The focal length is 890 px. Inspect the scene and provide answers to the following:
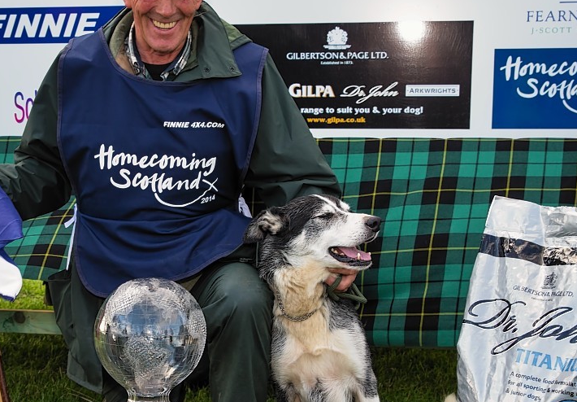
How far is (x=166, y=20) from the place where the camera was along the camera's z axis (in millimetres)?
2818

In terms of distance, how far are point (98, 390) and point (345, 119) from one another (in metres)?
1.60

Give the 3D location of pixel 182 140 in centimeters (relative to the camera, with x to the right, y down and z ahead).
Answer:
(-34, -20, 287)

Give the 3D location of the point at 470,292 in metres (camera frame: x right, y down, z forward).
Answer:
(0.44, 0.22, 2.18)

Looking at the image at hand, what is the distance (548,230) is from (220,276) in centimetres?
102

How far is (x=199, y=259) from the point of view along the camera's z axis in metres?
2.83

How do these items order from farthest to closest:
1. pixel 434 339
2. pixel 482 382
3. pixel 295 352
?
pixel 434 339 → pixel 295 352 → pixel 482 382

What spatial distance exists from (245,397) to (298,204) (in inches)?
23.7

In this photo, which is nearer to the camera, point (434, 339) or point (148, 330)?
point (148, 330)

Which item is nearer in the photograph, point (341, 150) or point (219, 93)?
point (219, 93)

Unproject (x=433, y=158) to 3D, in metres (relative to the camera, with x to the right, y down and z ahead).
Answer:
(0.58, -0.17, 3.70)

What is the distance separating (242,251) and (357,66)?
1.22m

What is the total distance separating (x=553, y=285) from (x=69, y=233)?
6.87 ft

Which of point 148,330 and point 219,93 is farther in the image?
point 219,93

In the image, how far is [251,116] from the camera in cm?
293

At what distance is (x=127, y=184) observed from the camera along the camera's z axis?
2.88 metres

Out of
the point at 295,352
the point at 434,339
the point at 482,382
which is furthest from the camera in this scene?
the point at 434,339

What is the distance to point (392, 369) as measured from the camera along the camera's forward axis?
4.26 meters

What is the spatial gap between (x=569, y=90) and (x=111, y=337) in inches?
86.9

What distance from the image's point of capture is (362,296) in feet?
10.2

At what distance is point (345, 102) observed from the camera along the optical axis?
3.80 meters

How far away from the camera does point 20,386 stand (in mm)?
3872

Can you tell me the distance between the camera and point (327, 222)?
2.64 meters
